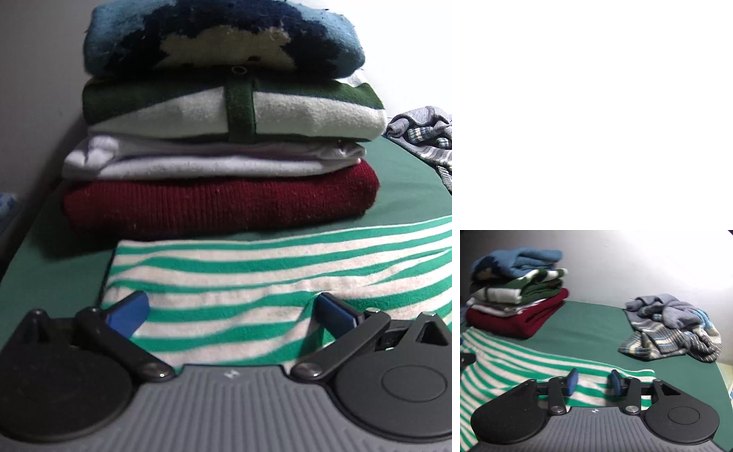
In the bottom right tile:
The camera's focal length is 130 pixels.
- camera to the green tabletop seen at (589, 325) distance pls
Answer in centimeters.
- roughly 27.9cm
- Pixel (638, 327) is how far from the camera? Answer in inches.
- roughly 10.4in
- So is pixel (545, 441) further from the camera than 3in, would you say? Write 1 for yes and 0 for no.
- 0
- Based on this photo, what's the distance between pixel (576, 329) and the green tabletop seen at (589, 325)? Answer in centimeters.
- roughly 3.4cm
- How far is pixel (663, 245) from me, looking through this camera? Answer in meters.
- roughly 0.240m
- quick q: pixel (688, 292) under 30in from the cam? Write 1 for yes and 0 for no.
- 1
